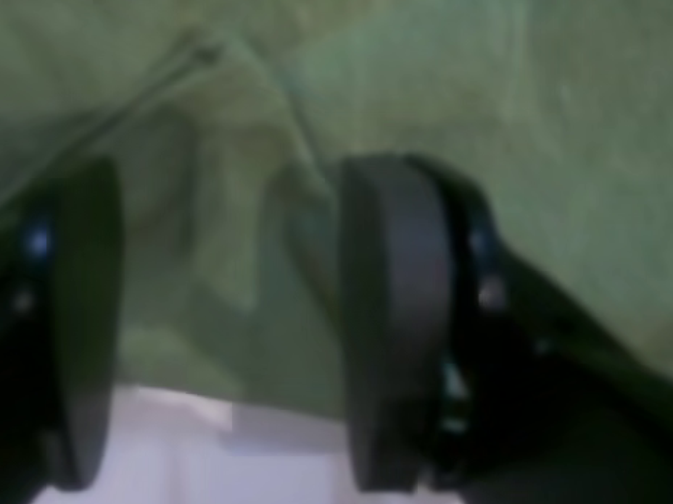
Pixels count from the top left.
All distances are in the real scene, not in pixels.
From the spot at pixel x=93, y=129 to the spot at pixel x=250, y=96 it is 1.1 in.
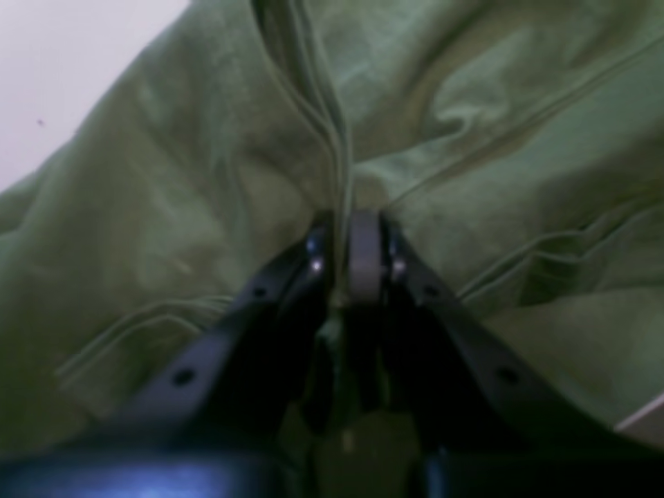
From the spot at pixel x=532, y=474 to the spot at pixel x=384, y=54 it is 4.6 in.
